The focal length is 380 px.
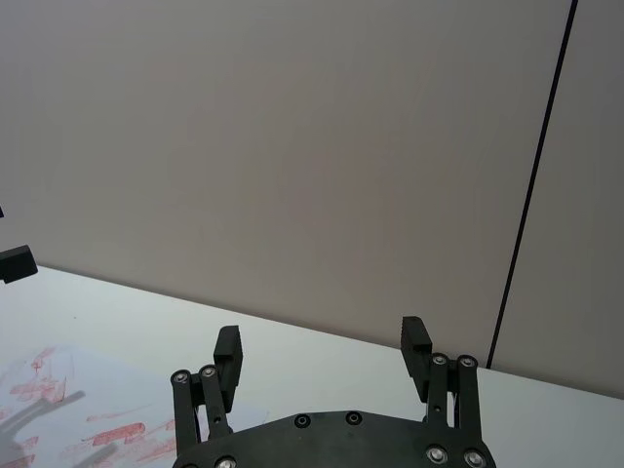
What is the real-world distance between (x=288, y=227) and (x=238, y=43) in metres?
0.221

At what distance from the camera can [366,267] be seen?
0.469 metres

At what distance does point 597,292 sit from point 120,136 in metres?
0.604

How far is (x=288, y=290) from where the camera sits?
0.510 metres

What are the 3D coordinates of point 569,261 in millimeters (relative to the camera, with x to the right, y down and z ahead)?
(269, 29, 400)

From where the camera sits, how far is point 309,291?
1.644ft

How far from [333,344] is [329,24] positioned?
0.365 m

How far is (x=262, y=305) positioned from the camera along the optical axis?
529mm

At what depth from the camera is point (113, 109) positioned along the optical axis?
0.505 meters

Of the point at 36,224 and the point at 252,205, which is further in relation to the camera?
the point at 36,224

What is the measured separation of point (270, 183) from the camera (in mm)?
472

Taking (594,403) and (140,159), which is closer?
(594,403)

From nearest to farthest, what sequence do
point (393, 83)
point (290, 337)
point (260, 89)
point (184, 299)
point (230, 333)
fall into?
point (230, 333) < point (393, 83) < point (260, 89) < point (290, 337) < point (184, 299)

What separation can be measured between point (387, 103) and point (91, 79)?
1.280 feet

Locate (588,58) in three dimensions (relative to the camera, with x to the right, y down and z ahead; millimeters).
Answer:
(249, -160, 345)

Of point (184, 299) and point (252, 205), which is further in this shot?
point (184, 299)

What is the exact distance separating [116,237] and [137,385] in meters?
0.257

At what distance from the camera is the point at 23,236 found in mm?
626

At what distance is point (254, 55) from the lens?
431mm

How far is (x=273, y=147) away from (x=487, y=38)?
24.9 cm

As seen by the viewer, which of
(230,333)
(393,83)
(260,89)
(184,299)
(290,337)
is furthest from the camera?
(184,299)

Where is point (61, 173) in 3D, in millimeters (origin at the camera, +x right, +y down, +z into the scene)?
(-374, -91, 563)

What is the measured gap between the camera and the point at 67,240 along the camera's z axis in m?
0.600
